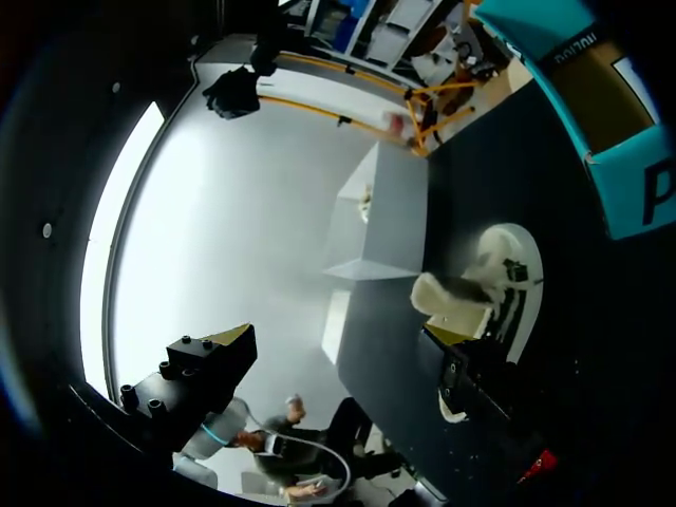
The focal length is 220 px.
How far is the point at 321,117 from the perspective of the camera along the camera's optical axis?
1849 millimetres

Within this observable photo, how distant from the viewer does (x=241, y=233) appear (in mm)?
1534

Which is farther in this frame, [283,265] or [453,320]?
[283,265]

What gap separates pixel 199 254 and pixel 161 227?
1.390ft

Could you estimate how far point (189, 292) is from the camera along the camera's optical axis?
53.90 inches

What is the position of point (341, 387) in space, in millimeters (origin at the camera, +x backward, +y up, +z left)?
(-1599, -1128, -22)

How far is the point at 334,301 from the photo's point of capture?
151.4cm

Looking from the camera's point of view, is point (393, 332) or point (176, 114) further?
point (176, 114)

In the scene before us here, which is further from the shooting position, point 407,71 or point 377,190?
point 407,71

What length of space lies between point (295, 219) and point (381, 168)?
128.1 cm

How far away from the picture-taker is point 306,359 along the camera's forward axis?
5.098ft

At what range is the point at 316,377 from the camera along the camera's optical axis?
155.4 centimetres

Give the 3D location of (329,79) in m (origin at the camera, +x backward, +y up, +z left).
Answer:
(-1.614, 1.564, 0.092)

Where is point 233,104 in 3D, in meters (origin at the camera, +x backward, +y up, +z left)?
(-1.051, 0.903, 0.648)

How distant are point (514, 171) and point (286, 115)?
6.635 feet

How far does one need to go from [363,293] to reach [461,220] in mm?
433

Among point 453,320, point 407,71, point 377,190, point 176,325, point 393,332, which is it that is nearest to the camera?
point 453,320

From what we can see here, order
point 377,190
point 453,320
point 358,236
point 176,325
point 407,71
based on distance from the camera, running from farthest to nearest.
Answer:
point 407,71 → point 176,325 → point 358,236 → point 377,190 → point 453,320

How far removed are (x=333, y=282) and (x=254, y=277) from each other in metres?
0.59

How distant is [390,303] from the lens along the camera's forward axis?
1.770 ft

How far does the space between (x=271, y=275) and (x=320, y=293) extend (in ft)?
1.26

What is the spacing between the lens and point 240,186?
1.57 meters

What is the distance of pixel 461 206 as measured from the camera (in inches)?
14.32
